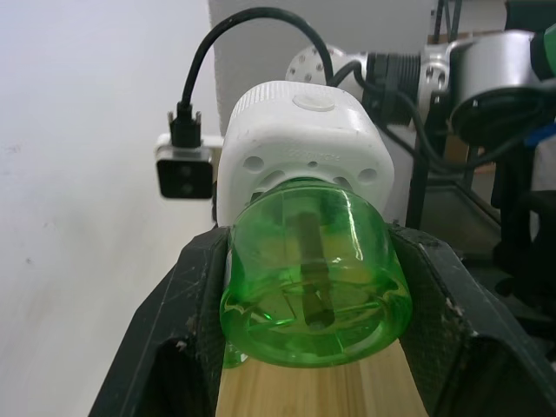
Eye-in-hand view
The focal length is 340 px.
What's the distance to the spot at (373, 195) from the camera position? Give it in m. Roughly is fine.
0.11m
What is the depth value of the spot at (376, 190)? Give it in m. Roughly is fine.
0.11m
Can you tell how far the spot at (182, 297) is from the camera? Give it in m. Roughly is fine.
0.06m
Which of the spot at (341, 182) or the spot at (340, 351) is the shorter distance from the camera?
The spot at (340, 351)
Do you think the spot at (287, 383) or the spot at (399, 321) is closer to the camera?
The spot at (399, 321)
